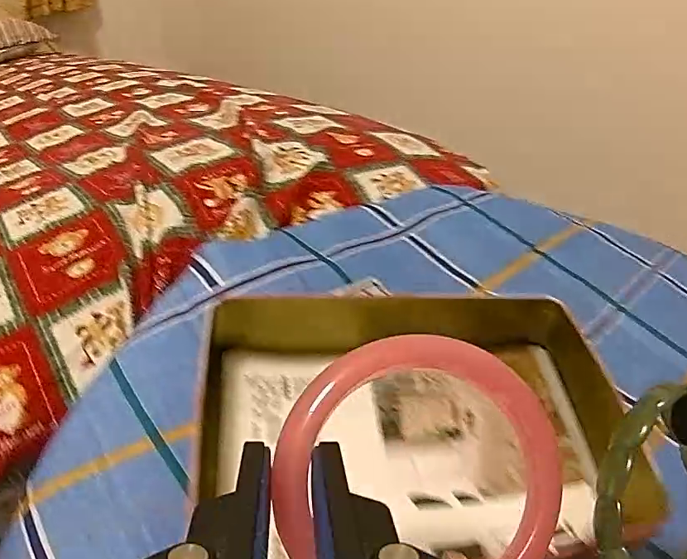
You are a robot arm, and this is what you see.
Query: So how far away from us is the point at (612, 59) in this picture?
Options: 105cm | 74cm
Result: 105cm
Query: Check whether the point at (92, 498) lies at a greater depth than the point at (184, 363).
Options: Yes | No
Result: No
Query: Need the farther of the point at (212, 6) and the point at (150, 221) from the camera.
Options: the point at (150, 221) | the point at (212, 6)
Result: the point at (212, 6)
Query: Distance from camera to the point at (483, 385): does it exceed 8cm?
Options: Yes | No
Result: Yes
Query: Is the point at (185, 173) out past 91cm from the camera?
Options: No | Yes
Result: No
